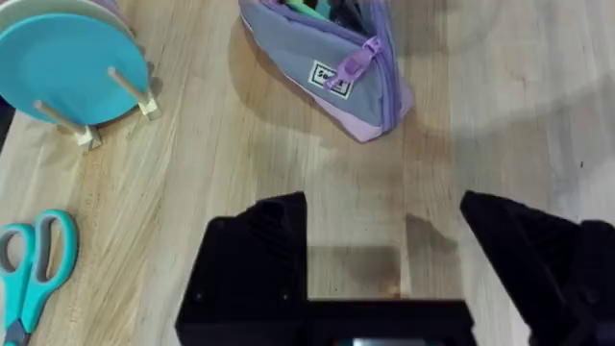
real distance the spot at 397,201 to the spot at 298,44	16.6 cm
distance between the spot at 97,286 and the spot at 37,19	22.3 cm
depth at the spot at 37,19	25.6 cm
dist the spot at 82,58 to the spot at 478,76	36.9 cm
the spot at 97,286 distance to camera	31.7 cm
